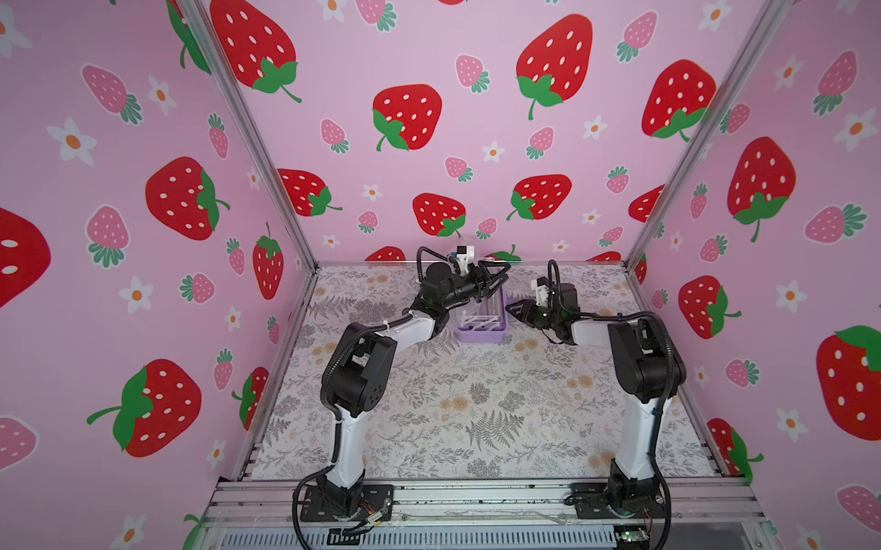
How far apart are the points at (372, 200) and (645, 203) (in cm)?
88.7
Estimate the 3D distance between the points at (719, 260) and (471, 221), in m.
0.71
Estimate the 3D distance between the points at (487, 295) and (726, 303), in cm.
59.4
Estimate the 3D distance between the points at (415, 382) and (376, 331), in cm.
41.3
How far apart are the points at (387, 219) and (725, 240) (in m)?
0.96
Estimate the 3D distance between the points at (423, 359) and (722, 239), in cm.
85.3
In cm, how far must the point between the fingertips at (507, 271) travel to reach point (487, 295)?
8.1
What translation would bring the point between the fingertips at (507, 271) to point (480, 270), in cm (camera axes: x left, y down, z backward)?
7.5, 0.4, 6.6
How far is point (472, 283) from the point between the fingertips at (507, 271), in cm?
10.9
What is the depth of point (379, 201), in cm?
107.7
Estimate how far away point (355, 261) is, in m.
1.29
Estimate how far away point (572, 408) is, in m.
0.90
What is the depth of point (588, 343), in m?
0.76
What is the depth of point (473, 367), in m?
0.98
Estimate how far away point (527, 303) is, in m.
0.94
